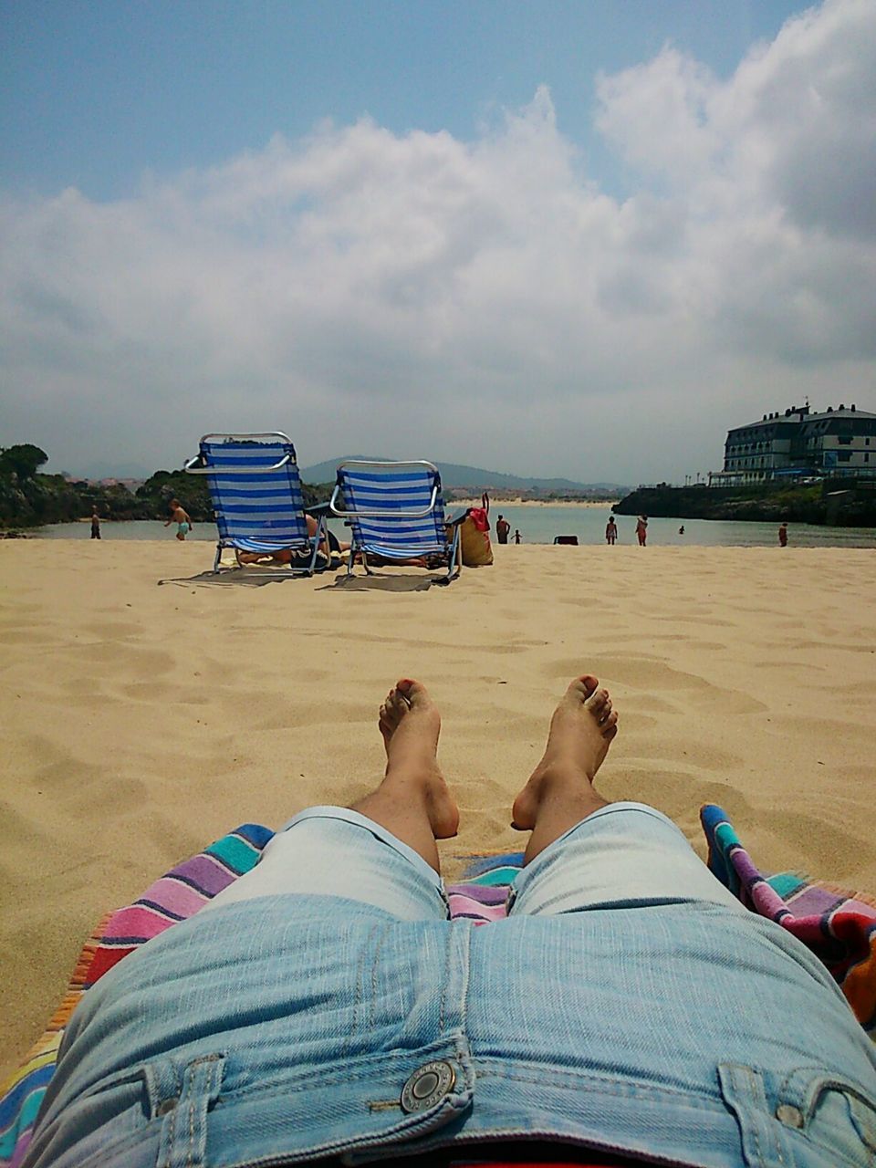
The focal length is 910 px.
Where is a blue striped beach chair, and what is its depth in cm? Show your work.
Pixel: (257, 497)
Endpoints: (219, 434), (305, 575)
Size in the image = √((305 − 219)² + (575 − 434)²) = 165 px
Real size ≈ 84.0 cm
Distance = focal length × real size / size in the image = 910 × 84.0 / 165 = 463.3 cm
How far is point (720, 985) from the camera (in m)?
1.136
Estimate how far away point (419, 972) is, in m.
1.120
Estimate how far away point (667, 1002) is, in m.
1.121
